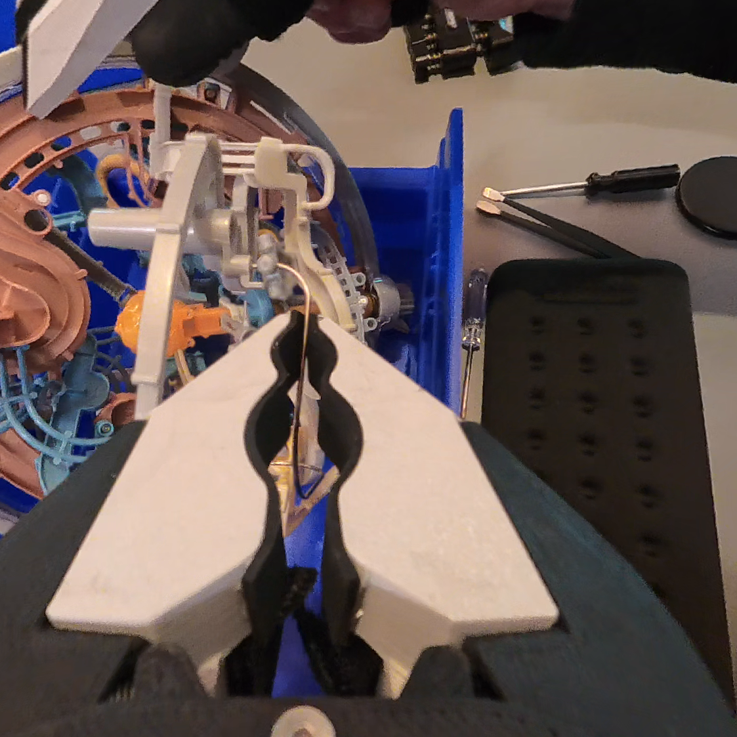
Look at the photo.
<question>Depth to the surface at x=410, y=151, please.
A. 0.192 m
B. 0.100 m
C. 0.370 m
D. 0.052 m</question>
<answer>C</answer>
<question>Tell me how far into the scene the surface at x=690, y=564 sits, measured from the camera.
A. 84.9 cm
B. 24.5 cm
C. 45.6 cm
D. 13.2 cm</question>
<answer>B</answer>
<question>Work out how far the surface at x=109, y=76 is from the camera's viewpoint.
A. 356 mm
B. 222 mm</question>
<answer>B</answer>
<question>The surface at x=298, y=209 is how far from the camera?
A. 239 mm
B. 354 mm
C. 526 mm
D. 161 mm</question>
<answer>D</answer>
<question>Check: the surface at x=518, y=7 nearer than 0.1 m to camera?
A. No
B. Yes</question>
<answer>A</answer>
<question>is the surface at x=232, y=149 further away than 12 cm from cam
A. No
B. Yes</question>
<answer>B</answer>
